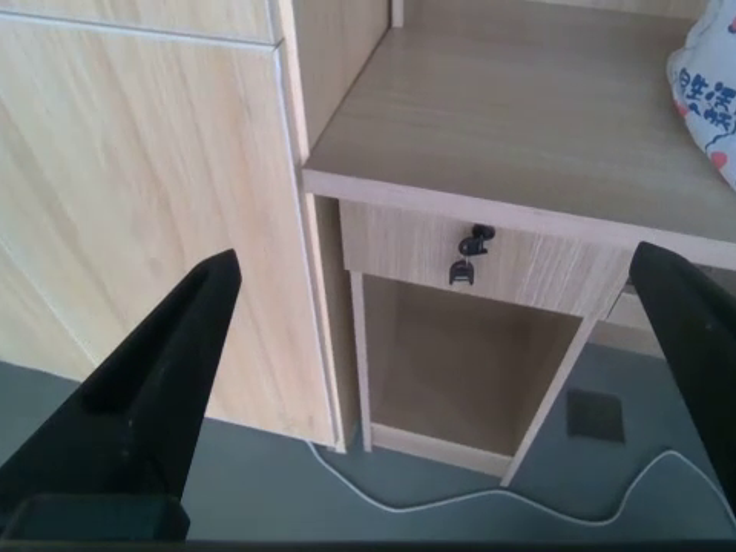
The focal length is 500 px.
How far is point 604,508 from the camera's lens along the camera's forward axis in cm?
95.2

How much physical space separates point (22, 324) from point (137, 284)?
36.2 cm

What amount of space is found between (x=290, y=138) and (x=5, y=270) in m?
0.568

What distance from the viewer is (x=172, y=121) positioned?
0.470 m

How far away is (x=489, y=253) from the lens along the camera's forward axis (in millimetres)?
499

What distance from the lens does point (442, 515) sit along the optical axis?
94.9cm

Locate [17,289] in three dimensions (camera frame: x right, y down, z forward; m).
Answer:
(-0.539, 0.021, 0.799)

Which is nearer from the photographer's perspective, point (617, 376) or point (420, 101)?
point (420, 101)

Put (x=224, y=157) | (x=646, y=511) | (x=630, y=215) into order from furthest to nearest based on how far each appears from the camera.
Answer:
(x=646, y=511)
(x=224, y=157)
(x=630, y=215)

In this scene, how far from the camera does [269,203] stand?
51.5 cm

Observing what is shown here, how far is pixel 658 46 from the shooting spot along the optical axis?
63.8cm

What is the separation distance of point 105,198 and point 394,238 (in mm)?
326

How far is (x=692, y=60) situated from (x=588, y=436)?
785 mm

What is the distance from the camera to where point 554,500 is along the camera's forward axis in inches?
37.91

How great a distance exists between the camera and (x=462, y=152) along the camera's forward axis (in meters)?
0.486

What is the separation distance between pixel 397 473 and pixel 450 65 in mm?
754

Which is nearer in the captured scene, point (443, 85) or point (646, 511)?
point (443, 85)

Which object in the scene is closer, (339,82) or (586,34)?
(339,82)

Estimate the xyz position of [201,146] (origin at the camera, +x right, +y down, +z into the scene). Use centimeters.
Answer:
(-15.5, -12.0, 48.3)

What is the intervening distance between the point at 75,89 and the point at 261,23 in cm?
20.7

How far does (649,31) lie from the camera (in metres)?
0.663

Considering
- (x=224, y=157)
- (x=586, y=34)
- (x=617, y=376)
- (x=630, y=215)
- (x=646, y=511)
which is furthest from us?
(x=617, y=376)

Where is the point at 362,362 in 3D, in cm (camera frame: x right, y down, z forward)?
(-0.7, 13.0, 75.4)
